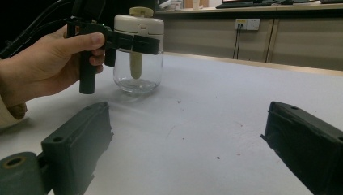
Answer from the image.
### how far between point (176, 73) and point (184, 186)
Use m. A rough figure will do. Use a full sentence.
Measured in 3D, the distance from point (176, 73) to point (184, 186) is 0.28 m.

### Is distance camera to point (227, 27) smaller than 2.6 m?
Yes.

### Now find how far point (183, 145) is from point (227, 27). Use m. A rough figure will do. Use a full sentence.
The distance separating point (227, 27) and point (183, 145) is roughly 1.45 m.

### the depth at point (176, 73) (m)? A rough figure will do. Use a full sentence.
Seen from the camera, point (176, 73) lies at a depth of 0.40 m.

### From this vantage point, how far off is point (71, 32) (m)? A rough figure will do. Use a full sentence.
From the viewpoint of this photo, point (71, 32) is 0.24 m away.

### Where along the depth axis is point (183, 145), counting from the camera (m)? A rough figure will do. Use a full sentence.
Measured from the camera, point (183, 145) is 0.20 m away.

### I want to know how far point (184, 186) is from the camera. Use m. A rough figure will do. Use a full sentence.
Point (184, 186) has a depth from the camera of 0.16 m.

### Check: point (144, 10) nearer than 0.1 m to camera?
No.

